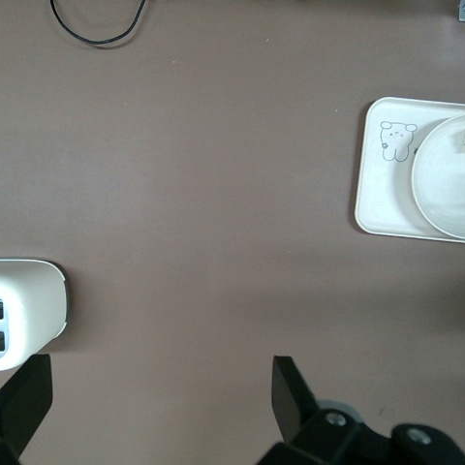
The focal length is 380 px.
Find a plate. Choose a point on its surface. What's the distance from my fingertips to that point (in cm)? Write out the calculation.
Where the fingertips would meet: at (161, 378), depth ≈ 16.4 cm
Plate: at (452, 189), depth ≈ 61.3 cm
Ahead = object depth - fingertip depth = 61.3 - 16.4 = 44.9 cm
Right of the fingertips ≈ 45.1 cm
Down from the fingertips ≈ -14.0 cm
Straight-line distance = √(ahead² + right² + down²) = √(44.9² + 45.1² + (-14.0)²) = 65.2 cm
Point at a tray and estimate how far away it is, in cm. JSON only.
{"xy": [381, 189], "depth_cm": 61.5}
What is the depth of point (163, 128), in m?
0.62
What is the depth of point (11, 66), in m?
0.62
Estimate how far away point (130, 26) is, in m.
0.61
